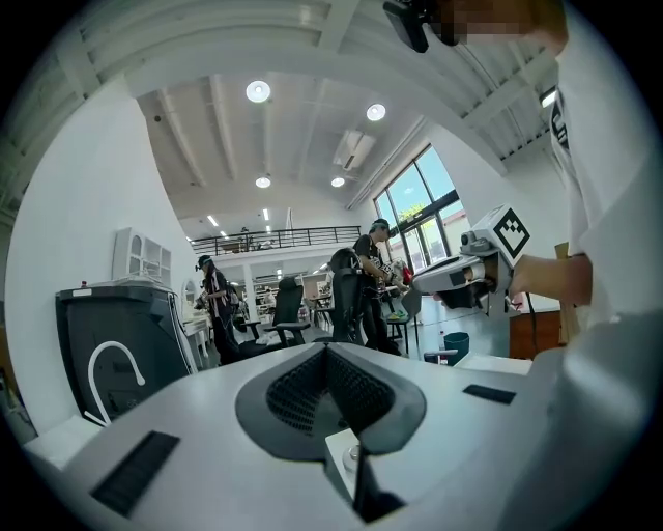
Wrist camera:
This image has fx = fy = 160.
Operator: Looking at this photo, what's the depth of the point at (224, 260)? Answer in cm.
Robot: 494.2
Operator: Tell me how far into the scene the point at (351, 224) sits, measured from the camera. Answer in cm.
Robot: 695.9
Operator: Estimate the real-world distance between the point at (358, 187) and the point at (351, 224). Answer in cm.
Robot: 168.4
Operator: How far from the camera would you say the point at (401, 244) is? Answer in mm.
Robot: 5479
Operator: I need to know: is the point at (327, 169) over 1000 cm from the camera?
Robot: no
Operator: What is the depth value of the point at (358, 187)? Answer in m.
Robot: 6.056
